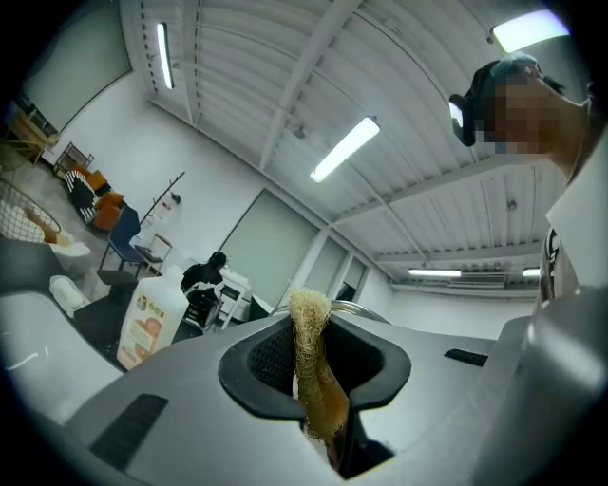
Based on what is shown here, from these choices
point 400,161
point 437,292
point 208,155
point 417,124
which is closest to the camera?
point 417,124

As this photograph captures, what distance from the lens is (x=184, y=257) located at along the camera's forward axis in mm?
2054

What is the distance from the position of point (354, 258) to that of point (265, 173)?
3.110 m

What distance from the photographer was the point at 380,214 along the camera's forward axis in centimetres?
251.8

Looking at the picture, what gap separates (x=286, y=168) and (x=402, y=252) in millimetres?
3236

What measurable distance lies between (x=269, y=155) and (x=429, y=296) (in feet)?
17.205

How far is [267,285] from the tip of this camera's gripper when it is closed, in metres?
2.964

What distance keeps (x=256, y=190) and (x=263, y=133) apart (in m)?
1.152

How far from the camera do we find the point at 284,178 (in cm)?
286.6

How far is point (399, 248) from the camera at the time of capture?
10.131 feet

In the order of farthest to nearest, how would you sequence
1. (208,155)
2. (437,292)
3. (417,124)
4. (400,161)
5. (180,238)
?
(437,292)
(208,155)
(180,238)
(400,161)
(417,124)

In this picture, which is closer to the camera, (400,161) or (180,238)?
(400,161)

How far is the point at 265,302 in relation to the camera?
2.550 meters

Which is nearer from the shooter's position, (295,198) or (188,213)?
(188,213)

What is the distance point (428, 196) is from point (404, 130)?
0.862 meters

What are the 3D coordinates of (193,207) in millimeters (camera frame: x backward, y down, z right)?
(-2185, -628, -2119)

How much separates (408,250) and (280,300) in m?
3.092

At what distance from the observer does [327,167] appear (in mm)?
1743

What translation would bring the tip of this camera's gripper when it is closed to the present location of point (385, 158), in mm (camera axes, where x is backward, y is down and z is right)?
(-1461, -1127, 963)

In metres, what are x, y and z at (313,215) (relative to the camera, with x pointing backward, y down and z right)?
(-3.398, -0.615, 0.112)

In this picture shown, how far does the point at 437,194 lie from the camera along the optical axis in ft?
5.048

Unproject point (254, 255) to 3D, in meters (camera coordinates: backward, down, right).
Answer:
(-2.755, 0.283, -1.097)

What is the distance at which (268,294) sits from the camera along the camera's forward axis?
110.47 inches

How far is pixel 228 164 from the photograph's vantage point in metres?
2.554

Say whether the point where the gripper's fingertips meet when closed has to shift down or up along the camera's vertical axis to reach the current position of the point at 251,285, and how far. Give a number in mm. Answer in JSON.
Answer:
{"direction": "down", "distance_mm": 809}

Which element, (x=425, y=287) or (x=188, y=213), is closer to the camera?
(x=188, y=213)

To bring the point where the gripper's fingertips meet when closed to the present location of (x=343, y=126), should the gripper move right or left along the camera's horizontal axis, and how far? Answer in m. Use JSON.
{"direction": "right", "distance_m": 0.408}
